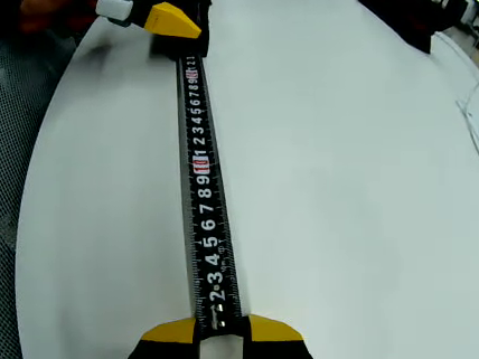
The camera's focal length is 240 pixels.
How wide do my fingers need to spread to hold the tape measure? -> About 2.3 centimeters.
